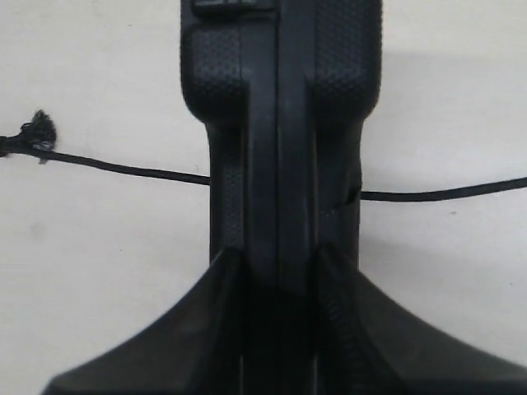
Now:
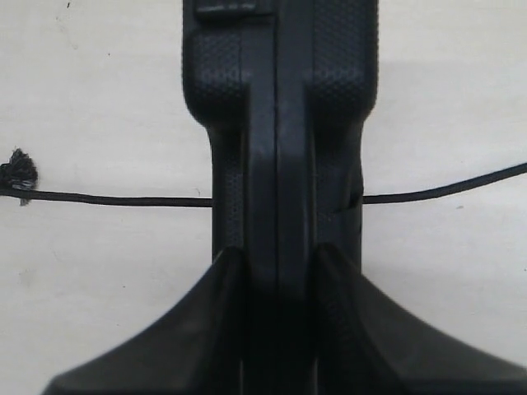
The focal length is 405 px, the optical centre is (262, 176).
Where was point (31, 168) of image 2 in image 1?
[51, 130]
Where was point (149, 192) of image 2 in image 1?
[153, 163]
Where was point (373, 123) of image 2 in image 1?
[375, 117]
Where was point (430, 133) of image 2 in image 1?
[434, 134]
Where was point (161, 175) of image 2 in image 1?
[166, 149]
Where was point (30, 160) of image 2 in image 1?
[51, 121]
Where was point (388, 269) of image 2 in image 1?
[373, 266]
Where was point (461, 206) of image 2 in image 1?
[457, 212]
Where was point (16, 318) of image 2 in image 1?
[27, 266]
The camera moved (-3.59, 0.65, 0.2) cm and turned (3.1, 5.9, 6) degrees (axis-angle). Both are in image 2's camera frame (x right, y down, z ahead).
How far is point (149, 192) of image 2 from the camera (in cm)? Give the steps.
Same point in image 1: (153, 163)
Lens distortion: small
With the camera's turn undone = (153, 163) rotated by (-3.1, -5.9, -6) degrees = (107, 199)
Parallax in x = 107 - 149 = -42 px
Pixels from centre = 107 - 262 = -155 px
Depth = (focal length * move right - pixels from centre * move ahead) / parallax = (405 * (-3.59) - (-155) * 0.2) / (-42) = (-1453.95 - (-31)) / (-42) = -1422.95 / (-42) = 33.9 cm
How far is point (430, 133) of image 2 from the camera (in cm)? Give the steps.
Same point in image 1: (434, 134)
Lens distortion: small
With the camera's turn undone = (434, 134) rotated by (-3.1, -5.9, -6) degrees = (382, 142)
Parallax in x = 382 - 430 = -48 px
Pixels from centre = 382 - 262 = 120 px
Depth = (focal length * move right - pixels from centre * move ahead) / parallax = (405 * (-3.59) - 120 * 0.2) / (-48) = (-1453.95 - 24) / (-48) = -1477.95 / (-48) = 30.8 cm
